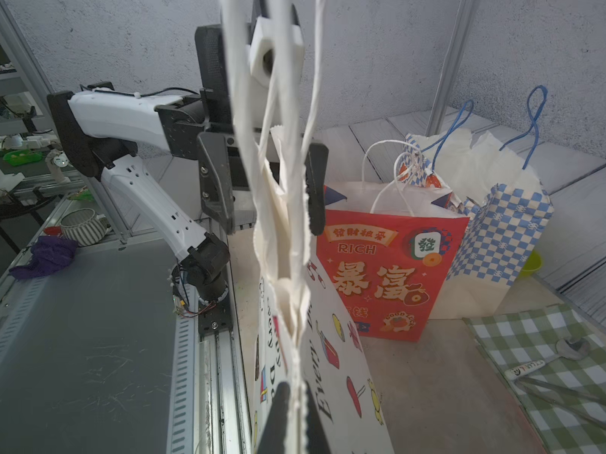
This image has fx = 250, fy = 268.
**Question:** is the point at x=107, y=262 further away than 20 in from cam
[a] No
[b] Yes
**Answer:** b

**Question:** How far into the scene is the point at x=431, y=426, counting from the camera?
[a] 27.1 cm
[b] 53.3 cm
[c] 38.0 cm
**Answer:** c

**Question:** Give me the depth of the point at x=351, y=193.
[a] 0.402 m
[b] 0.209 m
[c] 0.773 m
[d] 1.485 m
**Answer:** a

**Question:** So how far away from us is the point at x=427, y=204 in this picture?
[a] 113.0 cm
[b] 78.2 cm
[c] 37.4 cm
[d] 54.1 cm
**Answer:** c

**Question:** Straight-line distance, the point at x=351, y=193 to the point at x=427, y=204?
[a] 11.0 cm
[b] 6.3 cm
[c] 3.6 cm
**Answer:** a

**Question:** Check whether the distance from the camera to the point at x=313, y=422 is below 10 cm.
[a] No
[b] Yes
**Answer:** b

